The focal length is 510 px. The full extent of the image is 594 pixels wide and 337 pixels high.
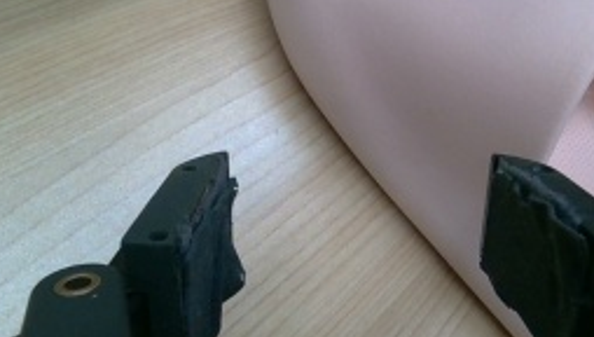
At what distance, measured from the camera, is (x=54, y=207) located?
0.491 feet

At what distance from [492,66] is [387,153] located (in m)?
0.044

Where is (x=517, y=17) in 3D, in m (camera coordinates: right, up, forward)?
(0.065, 0.044, 0.148)

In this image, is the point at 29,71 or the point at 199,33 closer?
the point at 29,71

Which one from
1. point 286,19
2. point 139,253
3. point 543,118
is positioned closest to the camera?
point 139,253

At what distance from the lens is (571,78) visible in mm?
137

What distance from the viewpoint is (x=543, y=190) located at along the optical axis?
0.278 feet

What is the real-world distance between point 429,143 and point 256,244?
0.064 meters

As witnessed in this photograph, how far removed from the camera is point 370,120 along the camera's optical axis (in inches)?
6.74

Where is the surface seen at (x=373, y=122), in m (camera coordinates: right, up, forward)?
(0.026, 0.015, 0.171)

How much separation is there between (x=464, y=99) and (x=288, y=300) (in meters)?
0.082

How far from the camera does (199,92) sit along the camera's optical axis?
179 mm

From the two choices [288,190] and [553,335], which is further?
[288,190]

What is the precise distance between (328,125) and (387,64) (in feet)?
0.120

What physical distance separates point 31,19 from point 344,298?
13.8cm

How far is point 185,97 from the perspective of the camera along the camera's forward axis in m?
0.177

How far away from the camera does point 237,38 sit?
193 millimetres

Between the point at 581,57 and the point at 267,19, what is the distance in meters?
0.113

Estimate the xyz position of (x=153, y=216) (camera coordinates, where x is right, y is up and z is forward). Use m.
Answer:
(-0.022, -0.008, 0.080)

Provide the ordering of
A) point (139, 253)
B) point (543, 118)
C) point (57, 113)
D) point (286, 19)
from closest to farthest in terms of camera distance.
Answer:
point (139, 253) < point (543, 118) < point (57, 113) < point (286, 19)

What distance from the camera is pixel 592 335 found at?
0.073 meters

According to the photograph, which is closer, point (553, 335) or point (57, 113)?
point (553, 335)

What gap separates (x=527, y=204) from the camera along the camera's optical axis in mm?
86
